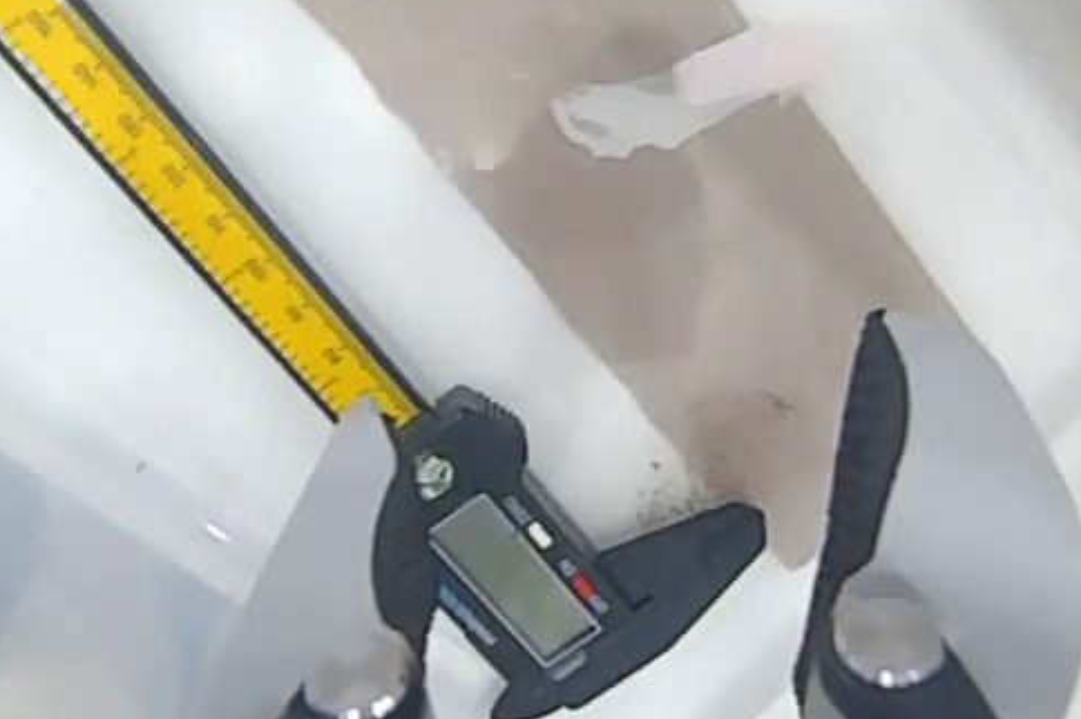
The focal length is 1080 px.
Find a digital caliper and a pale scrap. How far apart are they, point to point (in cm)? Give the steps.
Digital caliper: at (525, 577), depth ~ 21.1 cm
Pale scrap: at (682, 97), depth ~ 19.4 cm
Difference across the image ~ 9.4 cm
Depth difference = 21.1 - 19.4 = 1.7 cm
Total distance = sqrt(difference across the image**2 + depth difference**2) = sqrt(9.4**2 + 1.7**2) = 9.6 cm
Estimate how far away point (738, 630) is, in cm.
24.1
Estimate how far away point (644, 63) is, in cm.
19.1
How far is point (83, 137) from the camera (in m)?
0.175
